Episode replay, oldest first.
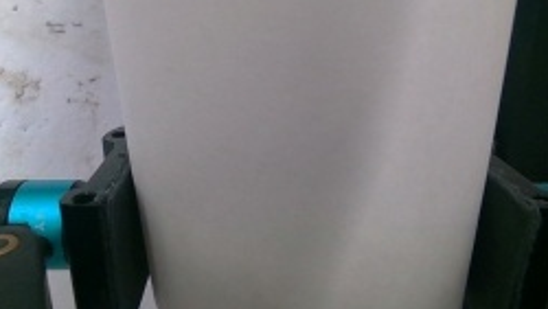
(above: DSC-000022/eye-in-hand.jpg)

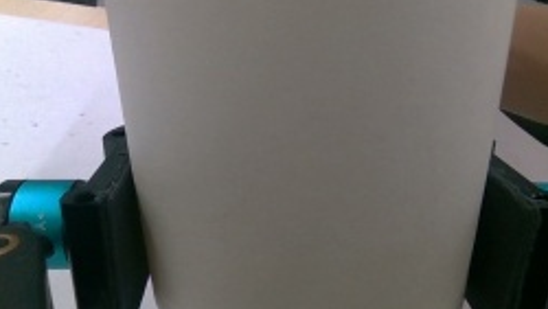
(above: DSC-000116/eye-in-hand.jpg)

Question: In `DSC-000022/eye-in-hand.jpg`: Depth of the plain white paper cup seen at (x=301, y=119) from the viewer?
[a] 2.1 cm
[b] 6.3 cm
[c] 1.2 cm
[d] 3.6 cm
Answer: b

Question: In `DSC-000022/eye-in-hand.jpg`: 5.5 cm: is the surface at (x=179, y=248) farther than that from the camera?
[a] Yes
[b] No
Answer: a

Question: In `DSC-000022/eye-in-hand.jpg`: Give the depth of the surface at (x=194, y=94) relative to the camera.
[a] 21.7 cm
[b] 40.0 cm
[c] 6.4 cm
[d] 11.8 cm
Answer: c

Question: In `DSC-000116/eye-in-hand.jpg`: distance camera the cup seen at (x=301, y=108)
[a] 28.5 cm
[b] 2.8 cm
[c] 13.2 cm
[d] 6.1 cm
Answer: d

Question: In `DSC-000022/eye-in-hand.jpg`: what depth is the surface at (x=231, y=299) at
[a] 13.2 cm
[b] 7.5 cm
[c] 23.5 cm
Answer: b

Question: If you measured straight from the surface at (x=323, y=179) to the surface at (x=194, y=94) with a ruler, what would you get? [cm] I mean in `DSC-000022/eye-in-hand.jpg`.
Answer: 2.1 cm

